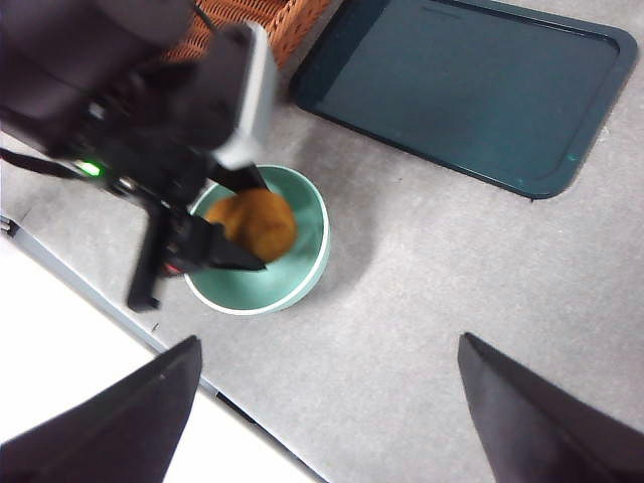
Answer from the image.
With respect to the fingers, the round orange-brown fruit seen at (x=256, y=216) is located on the left.
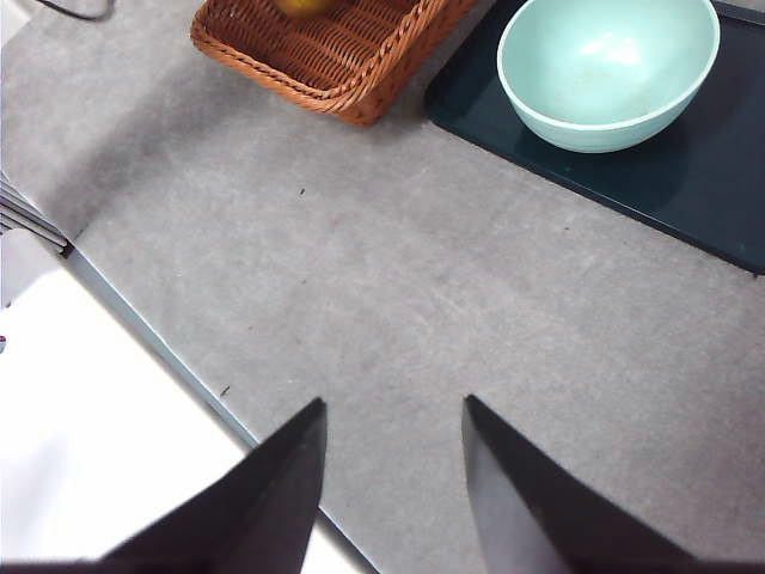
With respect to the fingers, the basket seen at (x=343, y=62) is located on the left.
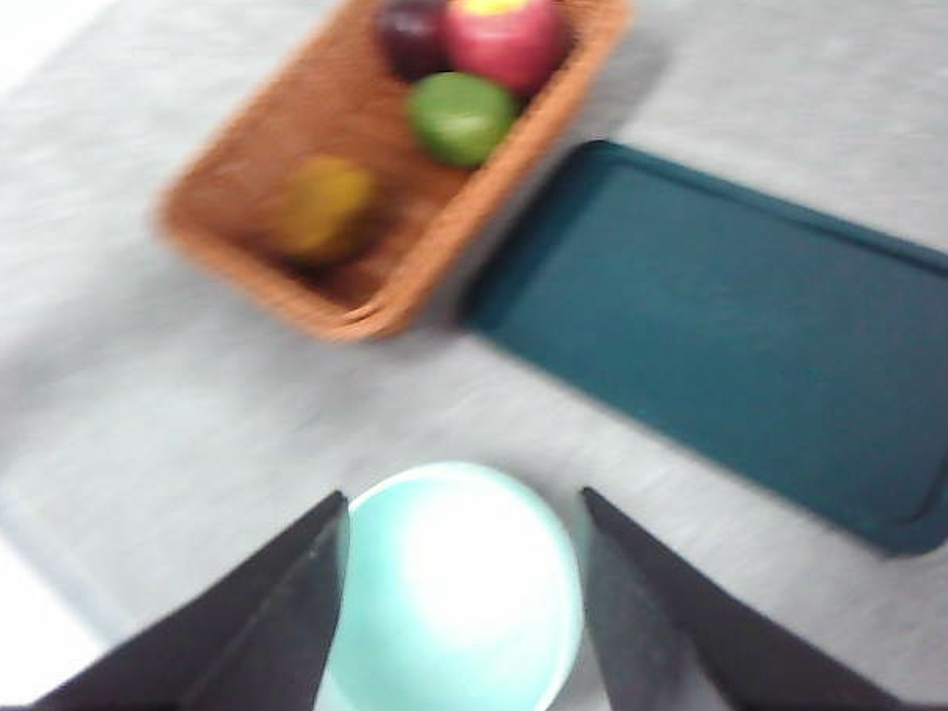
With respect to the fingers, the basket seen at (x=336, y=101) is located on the left.
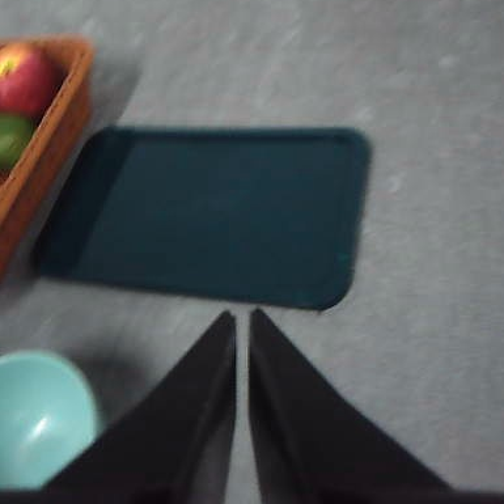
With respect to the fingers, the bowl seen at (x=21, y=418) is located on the left.
